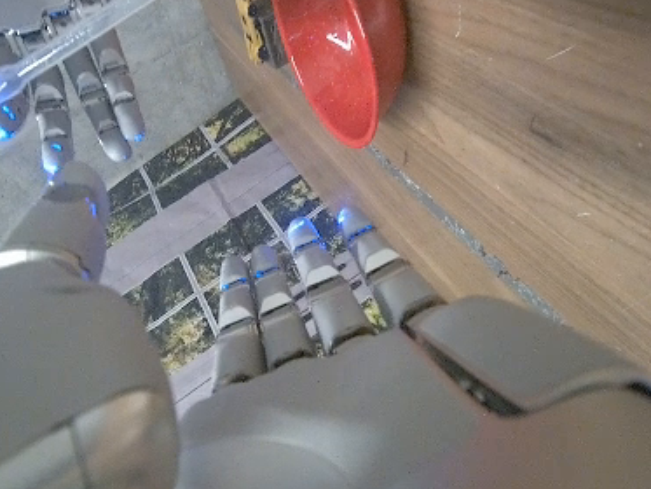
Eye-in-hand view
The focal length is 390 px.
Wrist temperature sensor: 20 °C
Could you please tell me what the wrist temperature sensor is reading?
The wrist temperature sensor reads 20 °C.

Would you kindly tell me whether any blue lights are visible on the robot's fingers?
Yes, there are.

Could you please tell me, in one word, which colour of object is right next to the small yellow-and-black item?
Red

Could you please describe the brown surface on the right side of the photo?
A wood-grain surface

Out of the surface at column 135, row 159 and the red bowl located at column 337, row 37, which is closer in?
the red bowl located at column 337, row 37

